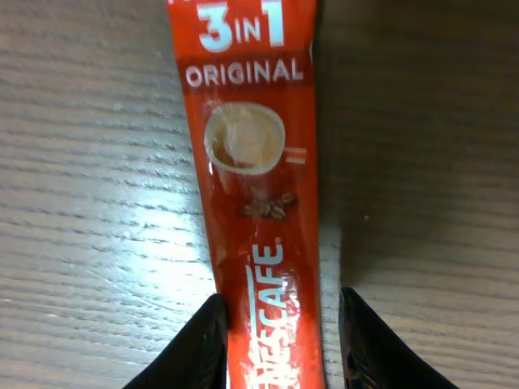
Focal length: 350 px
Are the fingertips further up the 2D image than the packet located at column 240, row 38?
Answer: No.
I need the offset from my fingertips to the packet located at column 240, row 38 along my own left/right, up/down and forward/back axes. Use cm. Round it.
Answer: Left: 1 centimeter, up: 7 centimeters, forward: 0 centimeters.
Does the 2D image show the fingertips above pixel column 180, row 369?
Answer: Yes.
